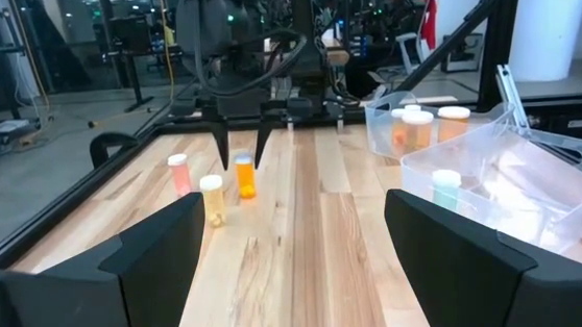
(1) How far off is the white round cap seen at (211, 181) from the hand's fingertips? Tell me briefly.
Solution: 30.9 centimeters away.
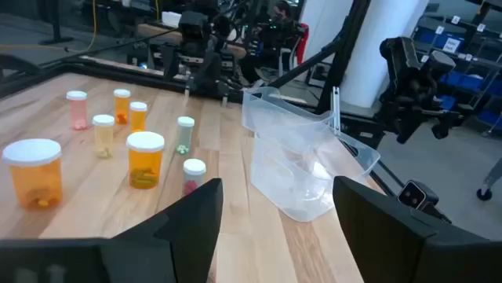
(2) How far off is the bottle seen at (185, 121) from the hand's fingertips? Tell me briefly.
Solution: 33.2 centimeters away.
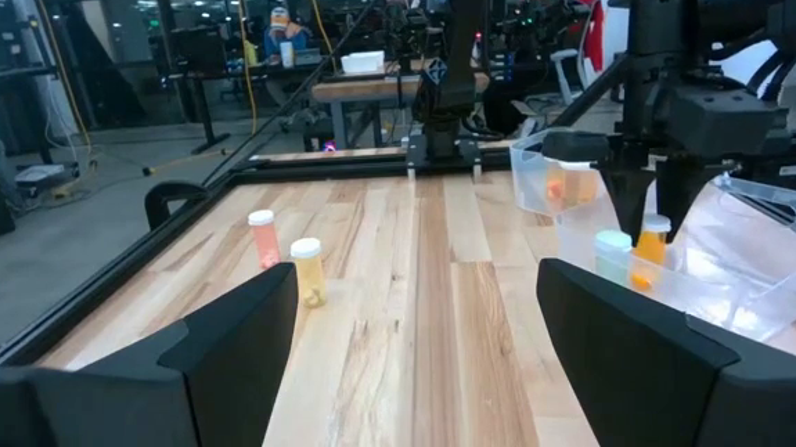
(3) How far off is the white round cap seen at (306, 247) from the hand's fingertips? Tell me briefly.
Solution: 30.8 centimeters away.
